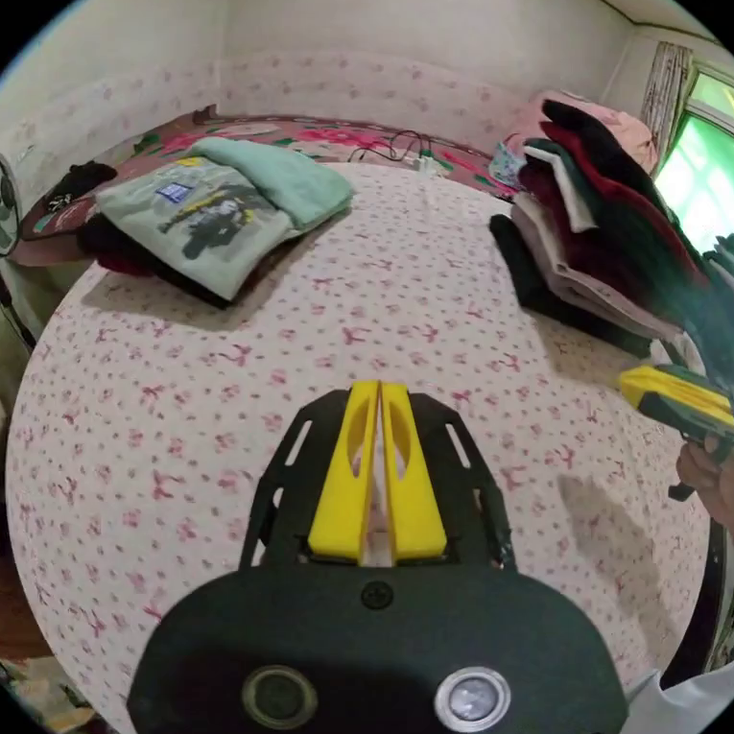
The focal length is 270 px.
Taking depth into account, the surface at 168,455 and the surface at 383,344 are 0.244 m apart.
The distance between the lens and the surface at 523,415 is 0.274 m.
Seen from the camera, the surface at 449,481 lies at a depth of 0.074 m.
A string stretched from the surface at 523,415 to the surface at 449,481 would measure 0.254 m.
